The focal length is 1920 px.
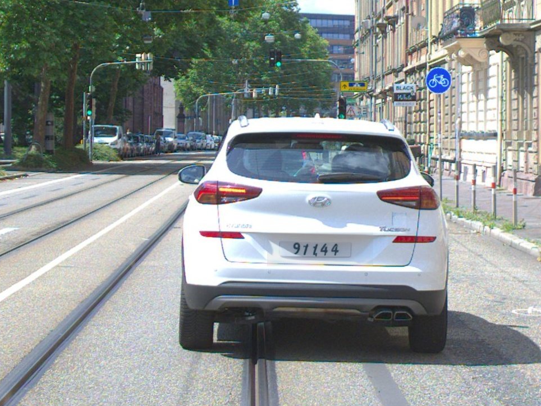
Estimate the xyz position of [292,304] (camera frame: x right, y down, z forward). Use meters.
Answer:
(0.14, 0.64, 12.27)

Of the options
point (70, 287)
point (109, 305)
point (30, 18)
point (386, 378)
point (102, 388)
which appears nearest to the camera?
point (102, 388)

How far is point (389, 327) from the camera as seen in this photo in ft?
42.4

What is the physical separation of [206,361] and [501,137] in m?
43.9

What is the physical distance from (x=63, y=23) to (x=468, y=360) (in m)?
57.7

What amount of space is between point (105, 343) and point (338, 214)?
2408 mm

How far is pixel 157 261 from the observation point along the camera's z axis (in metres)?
22.5

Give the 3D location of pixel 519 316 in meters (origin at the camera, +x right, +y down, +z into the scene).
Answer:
(2.16, 0.98, 16.69)

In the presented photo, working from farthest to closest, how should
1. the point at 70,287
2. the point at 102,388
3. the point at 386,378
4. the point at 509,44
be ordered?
the point at 509,44 > the point at 70,287 > the point at 386,378 > the point at 102,388

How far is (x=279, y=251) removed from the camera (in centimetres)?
1235

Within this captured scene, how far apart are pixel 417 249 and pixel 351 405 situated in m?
1.75

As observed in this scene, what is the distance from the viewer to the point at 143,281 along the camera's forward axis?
1965 centimetres

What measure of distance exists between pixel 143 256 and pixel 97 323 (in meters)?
8.08

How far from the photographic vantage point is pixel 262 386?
11.6 meters

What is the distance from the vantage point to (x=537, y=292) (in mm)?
19288

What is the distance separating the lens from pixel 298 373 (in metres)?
12.2

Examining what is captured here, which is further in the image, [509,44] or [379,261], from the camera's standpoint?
[509,44]

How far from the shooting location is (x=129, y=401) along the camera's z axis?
10.9 meters

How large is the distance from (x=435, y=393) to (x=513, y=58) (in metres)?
42.2

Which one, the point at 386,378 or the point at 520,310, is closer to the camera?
the point at 386,378

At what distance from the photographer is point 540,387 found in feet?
38.8

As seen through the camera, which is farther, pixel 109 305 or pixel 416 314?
pixel 109 305

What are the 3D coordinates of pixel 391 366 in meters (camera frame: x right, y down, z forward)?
(0.79, 1.06, 12.52)
